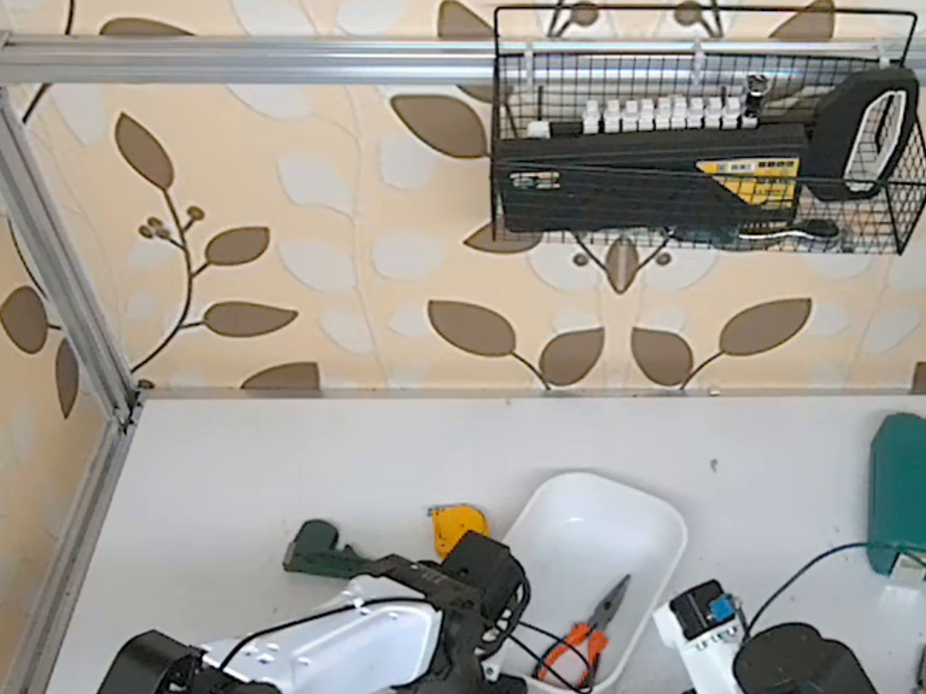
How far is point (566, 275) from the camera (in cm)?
113.4
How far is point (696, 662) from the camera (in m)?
0.707
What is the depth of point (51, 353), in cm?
114.3
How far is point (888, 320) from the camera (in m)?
1.183
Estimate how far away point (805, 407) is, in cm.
125.1
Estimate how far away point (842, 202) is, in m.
0.946
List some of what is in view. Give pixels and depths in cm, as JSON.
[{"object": "black yellow tool in basket", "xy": [777, 155], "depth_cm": 82.2}, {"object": "aluminium frame post", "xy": [127, 384], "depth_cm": 125.1}]
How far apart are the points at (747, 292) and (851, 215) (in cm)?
22.4
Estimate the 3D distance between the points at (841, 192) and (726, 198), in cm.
13.9
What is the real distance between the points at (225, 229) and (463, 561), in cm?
52.6
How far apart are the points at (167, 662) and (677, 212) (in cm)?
56.2
